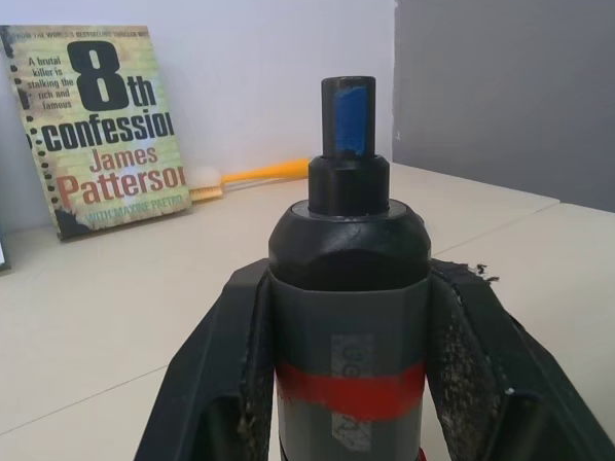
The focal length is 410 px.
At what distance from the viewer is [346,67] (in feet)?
2.53

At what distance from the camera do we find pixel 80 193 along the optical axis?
529 millimetres

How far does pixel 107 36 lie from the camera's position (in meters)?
0.55

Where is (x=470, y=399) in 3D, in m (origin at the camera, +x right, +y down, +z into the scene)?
(0.027, 0.028, 0.065)

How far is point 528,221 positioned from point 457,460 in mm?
455

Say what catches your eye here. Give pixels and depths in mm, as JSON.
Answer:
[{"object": "screwdriver", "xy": [347, 325], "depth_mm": 75}]

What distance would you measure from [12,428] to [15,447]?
0.02 meters

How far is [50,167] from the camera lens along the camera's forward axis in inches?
20.40

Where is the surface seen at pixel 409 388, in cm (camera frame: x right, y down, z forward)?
(2.1, 3.2, 8.1)

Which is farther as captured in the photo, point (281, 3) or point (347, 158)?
point (281, 3)

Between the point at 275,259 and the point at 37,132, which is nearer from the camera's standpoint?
the point at 275,259

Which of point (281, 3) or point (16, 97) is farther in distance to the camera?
point (281, 3)

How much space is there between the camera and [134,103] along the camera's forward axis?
0.56m

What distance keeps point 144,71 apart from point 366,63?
0.42 metres

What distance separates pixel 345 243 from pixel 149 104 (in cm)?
57.4

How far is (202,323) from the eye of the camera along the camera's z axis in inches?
2.83

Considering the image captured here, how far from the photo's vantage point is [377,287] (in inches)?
2.89

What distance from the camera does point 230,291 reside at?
77mm
